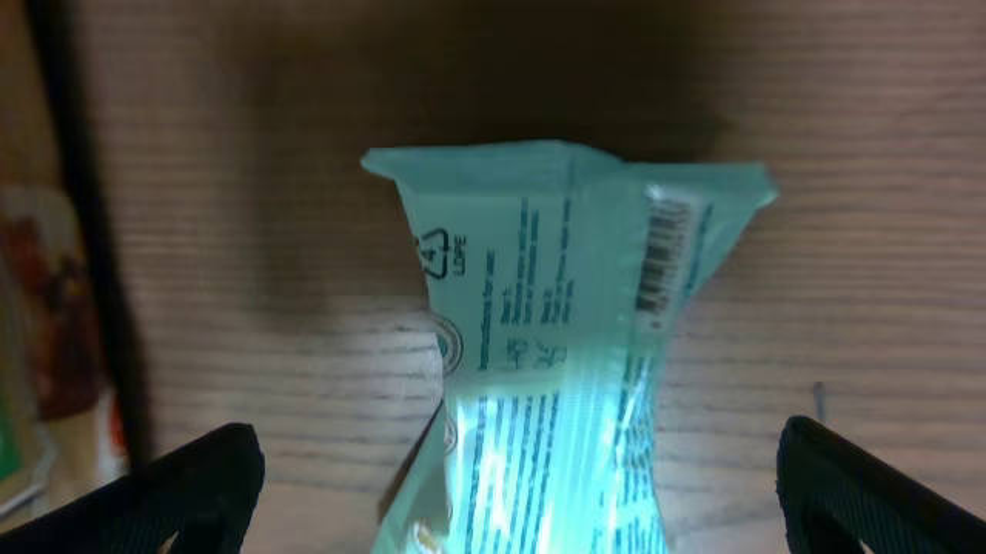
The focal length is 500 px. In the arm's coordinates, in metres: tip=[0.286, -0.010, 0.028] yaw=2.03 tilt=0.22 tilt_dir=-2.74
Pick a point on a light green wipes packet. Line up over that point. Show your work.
Light green wipes packet: pixel (573, 239)
Going straight down, the gripper lands at: (491, 362)
Offset right in the picture ≈ 0.015 m
Offset up in the picture ≈ 0.039 m
Picture right, in the arm's axes = (cos(yaw), sin(yaw)) = (cos(2.03), sin(2.03)) = (-0.443, 0.896)
Picture up, in the arm's axes = (-sin(yaw), cos(yaw)) = (-0.896, -0.443)
Move = offset right × picture right + offset up × picture up = 0.015 × (-0.443, 0.896) + 0.039 × (-0.896, -0.443) = (-0.042, -0.004) m
New position = tip + move = (0.286, -0.010) + (-0.042, -0.004) = (0.244, -0.014) m
Distance to move = √((-0.042)² + (-0.004)²) = 0.042 m
Lined up before moving (within 0.02 m)? 0.042 ≥ 0.02, so no
